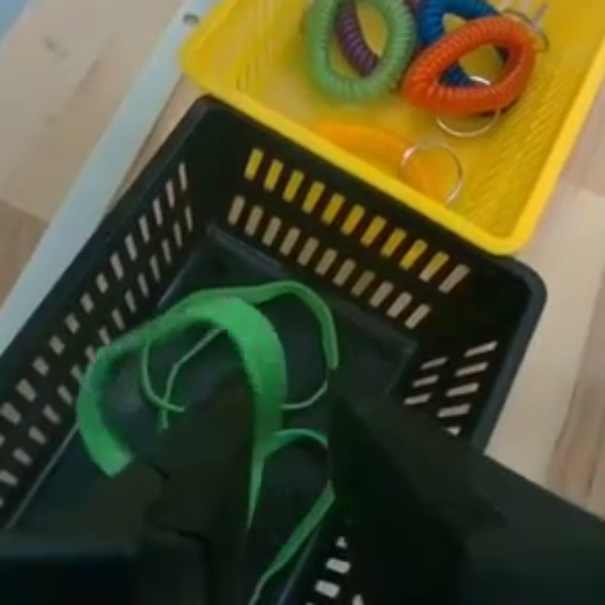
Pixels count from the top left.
Does a 3 inches opening suffice to grasp the orange coil at pixel column 487, row 32 across its width? yes
From the orange coil at pixel column 487, row 32, how far is the purple coil at pixel column 359, row 54 (inches)? Roughly is fine. Say it as you would aloud. two inches
